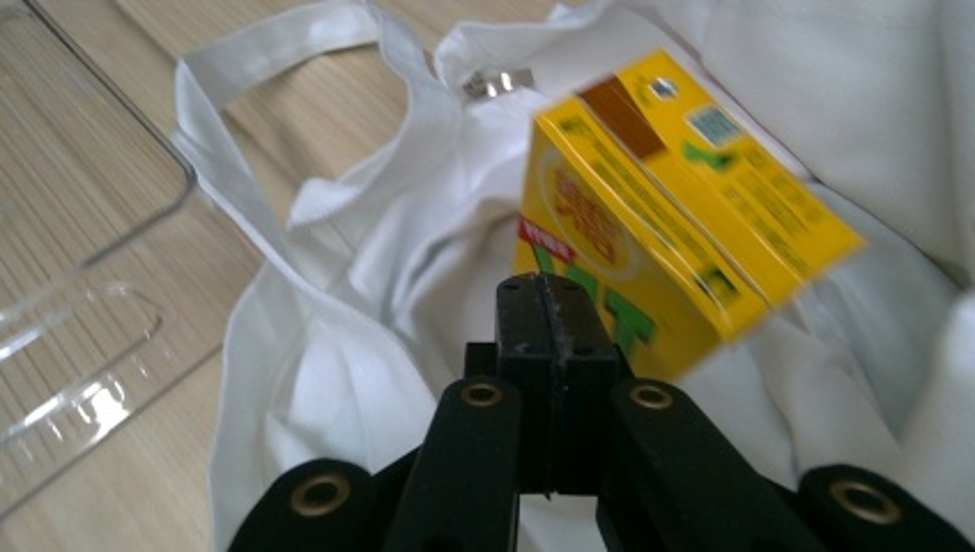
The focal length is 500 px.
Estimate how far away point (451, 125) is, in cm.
18.5
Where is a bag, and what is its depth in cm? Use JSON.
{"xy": [840, 385], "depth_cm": 17.3}
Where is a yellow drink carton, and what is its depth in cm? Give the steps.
Position in the image: (672, 217)
Edges: (540, 112), (757, 320)
Apparent span = √((757 - 540)² + (320 - 112)²) = 301 px
Real span ≈ 6.1 cm
Depth = focal length · real span / apparent span = 500 · 6.1 / 301 = 10.1 cm
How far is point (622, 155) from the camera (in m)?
0.11
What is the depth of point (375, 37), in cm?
26.7
